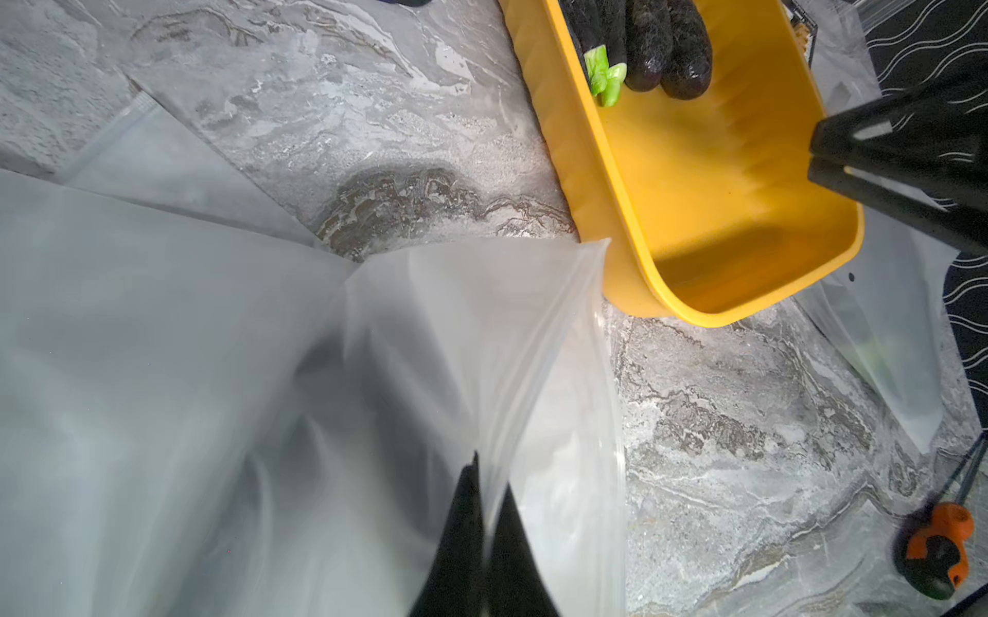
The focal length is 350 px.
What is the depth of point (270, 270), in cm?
19.6
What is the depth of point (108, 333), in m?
0.167
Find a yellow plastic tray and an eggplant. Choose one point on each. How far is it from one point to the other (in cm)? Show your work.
Yellow plastic tray: at (684, 181), depth: about 32.1 cm
Eggplant: at (650, 26), depth: about 28.2 cm
Difference across the image: about 11.8 cm
Depth difference = 32.1 - 28.2 = 3.9 cm
Straight-line distance = sqrt(difference across the image^2 + depth difference^2) = sqrt(11.8^2 + 3.9^2) = 12.4 cm
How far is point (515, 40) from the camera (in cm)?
27.0
